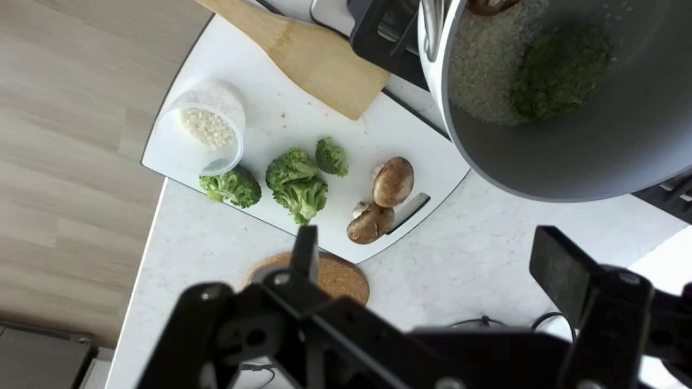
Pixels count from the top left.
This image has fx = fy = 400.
If the image were mistakenly rotated a full 360 degrees, which side of centre would the pot at pixel [590, 155] land on, left or right? right
Would pulling the pot at pixel [590, 155] to the right bring it closer to the centre of the photo? no
